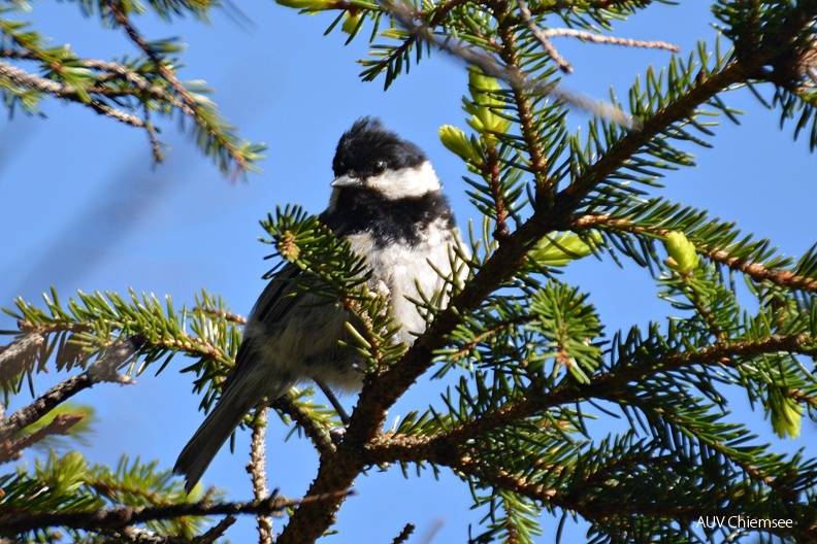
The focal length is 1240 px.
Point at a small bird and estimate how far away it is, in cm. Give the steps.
Pixel: (313, 331)
Opposite edges: (189, 491), (430, 164)
Apparent span = sqrt((430 - 189)^2 + (491 - 164)^2) = 406 px
Actual span: about 9.3 cm
Distance from the camera = focal length * actual span / apparent span = 1240 * 9.3 / 406 = 28.4 cm
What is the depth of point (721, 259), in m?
0.181
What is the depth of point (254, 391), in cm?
27.0
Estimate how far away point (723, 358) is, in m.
0.177
